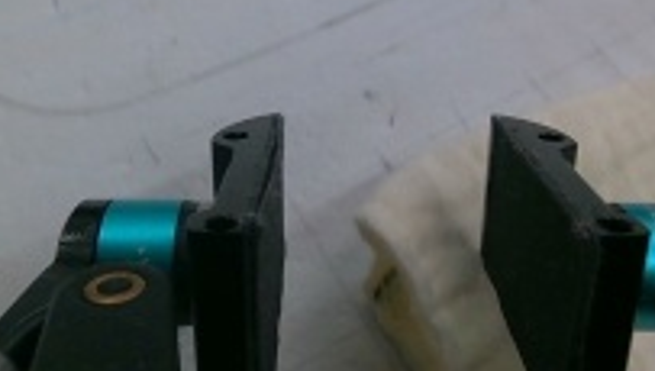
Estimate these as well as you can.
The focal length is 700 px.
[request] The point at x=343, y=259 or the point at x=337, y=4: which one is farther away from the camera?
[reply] Looks like the point at x=337, y=4.
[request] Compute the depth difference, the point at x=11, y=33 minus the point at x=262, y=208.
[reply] It's 55 mm deeper.
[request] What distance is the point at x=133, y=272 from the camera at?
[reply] 72 mm or so.
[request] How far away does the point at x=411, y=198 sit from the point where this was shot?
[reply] Approximately 113 mm.
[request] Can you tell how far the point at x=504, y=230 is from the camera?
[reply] About 97 mm.
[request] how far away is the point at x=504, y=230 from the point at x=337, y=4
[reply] Approximately 71 mm.
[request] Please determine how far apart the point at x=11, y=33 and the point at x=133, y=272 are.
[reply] Looks like 83 mm.
